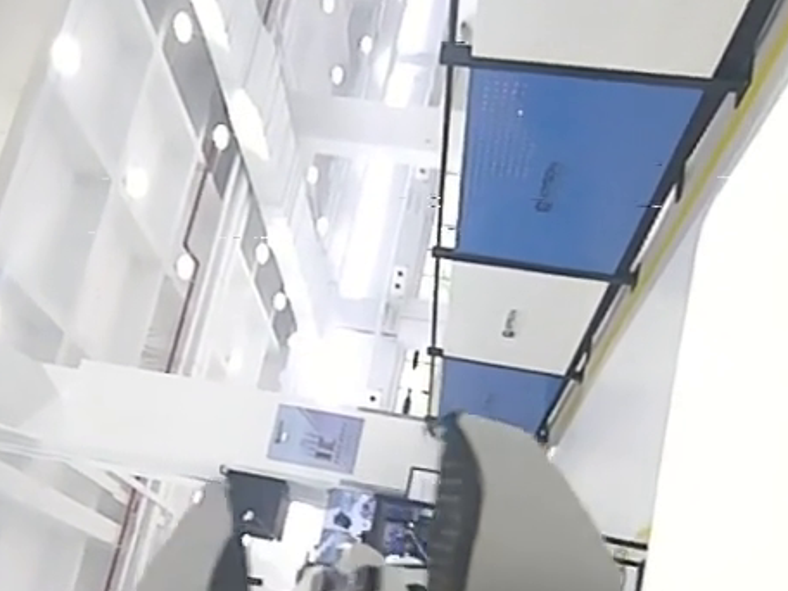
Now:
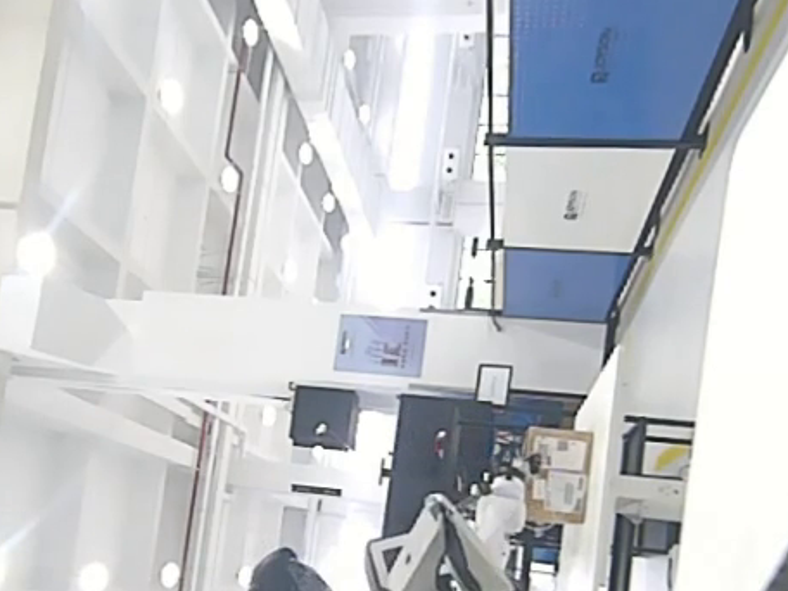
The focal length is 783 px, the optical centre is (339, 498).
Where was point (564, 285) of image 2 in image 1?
[497, 400]
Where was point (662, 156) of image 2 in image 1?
[597, 287]
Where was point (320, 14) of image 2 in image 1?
[288, 131]
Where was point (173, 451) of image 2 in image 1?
[95, 526]
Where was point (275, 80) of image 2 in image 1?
[240, 183]
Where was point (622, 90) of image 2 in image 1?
[564, 221]
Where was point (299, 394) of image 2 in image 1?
[230, 479]
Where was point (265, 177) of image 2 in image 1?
[220, 269]
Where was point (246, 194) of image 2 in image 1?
[199, 283]
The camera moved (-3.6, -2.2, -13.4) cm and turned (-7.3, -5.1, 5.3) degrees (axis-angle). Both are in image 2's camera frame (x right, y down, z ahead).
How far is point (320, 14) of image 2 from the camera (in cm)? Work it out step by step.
In image 1: (288, 131)
Lens distortion: small
Without the rotation = (288, 131) rotated by (7.3, 5.1, -5.3) degrees = (316, 6)
Disparity in y = 6 - 14 = -8 px, too small to triangulate
Estimated depth ≈ 821.3 cm
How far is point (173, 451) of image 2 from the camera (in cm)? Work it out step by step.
In image 1: (95, 526)
Lens distortion: small
Without the rotation = (95, 526) rotated by (7.3, 5.1, -5.3) degrees = (168, 445)
Disparity in y = 445 - 451 = -6 px, too small to triangulate
Estimated depth ≈ 831.2 cm
